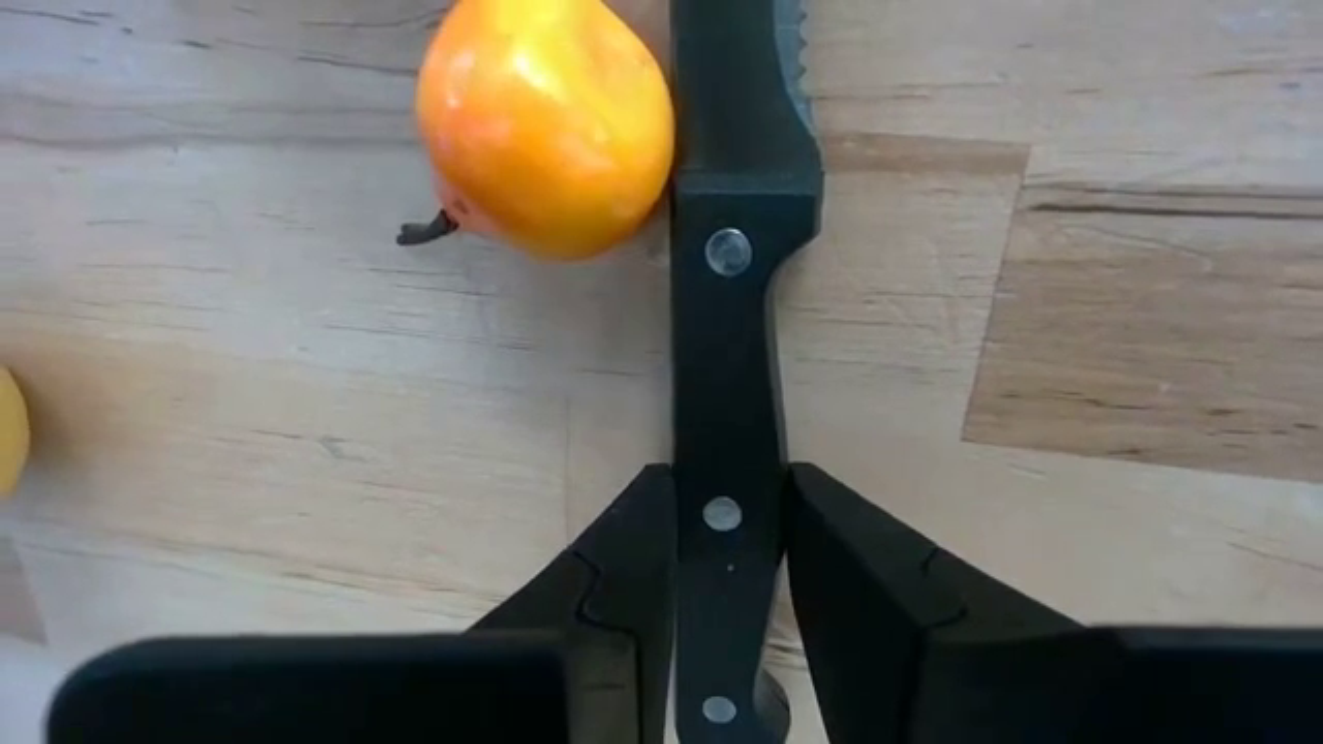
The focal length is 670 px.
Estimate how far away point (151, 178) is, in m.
0.108
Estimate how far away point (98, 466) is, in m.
0.134
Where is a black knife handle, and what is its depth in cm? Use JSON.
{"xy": [739, 311], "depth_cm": 8.9}
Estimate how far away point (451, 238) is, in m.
0.103
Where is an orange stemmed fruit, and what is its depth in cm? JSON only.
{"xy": [546, 125], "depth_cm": 6.9}
